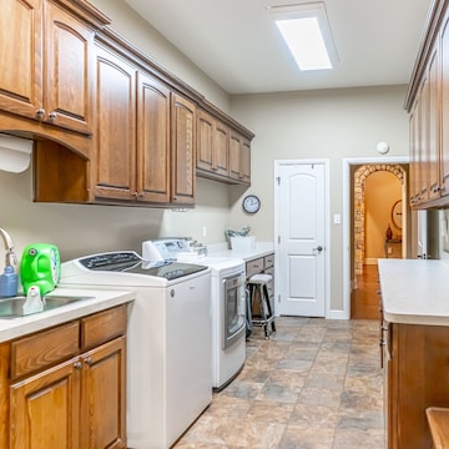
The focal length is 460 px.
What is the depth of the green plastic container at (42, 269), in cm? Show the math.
Edge pixels: (42, 243), (42, 295)
Actual span ≈ 27.7 cm
Span in pixels = 295 - 243 = 52 px
Depth = focal length × actual span / span in pixels = 460 × 27.7 / 52 = 245.0 cm
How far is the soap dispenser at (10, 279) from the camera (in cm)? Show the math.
Edge pixels: (8, 265), (8, 297)
Actual span ≈ 16.1 cm
Span in pixels = 297 - 265 = 32 px
Depth = focal length × actual span / span in pixels = 460 × 16.1 / 32 = 231.4 cm
